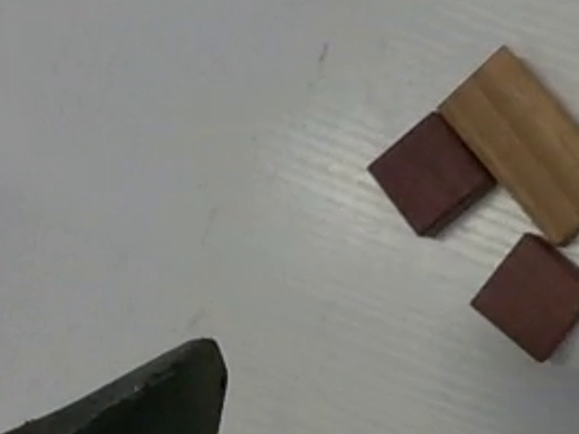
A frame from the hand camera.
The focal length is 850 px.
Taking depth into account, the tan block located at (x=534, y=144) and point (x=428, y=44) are 2.2 inches apart.
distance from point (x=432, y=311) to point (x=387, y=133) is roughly 2.5 inches
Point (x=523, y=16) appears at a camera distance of 10.8 inches.
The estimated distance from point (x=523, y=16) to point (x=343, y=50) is 2.5 inches.
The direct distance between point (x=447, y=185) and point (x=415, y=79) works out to 1.7 inches.
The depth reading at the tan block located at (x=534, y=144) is 10.1 inches.
